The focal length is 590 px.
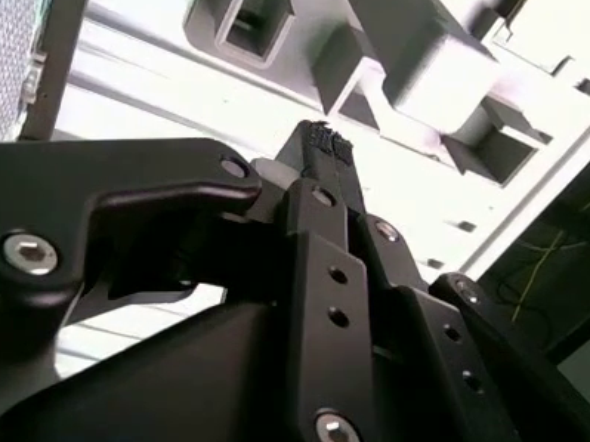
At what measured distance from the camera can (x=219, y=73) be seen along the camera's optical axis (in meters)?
0.34

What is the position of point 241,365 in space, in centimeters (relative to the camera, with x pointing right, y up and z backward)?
(-0.8, -2.0, -8.1)

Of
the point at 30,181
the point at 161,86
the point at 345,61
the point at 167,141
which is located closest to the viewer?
the point at 30,181

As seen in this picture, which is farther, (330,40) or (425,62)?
(330,40)

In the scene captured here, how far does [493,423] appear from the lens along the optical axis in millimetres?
86

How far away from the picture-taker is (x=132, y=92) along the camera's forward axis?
13.31 inches

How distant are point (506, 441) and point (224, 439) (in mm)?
43

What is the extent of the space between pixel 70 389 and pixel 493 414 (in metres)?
0.06

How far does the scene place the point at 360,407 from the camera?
0.247 feet

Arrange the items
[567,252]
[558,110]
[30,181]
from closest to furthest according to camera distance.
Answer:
[30,181] → [558,110] → [567,252]

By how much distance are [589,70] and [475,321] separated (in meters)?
0.30

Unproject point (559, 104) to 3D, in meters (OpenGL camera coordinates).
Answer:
(0.166, 0.073, -0.381)

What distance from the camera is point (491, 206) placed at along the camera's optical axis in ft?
1.40

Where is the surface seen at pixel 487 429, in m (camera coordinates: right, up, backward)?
(0.028, -0.030, -0.084)

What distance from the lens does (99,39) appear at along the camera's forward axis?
317 millimetres

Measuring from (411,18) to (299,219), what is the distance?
13.6cm

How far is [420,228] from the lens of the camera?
432 mm

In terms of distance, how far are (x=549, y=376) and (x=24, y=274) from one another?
9.6cm

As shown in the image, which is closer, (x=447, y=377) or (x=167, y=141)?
(x=447, y=377)

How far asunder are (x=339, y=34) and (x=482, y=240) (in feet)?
0.67

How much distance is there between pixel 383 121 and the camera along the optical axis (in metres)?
0.36

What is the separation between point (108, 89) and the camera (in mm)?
335
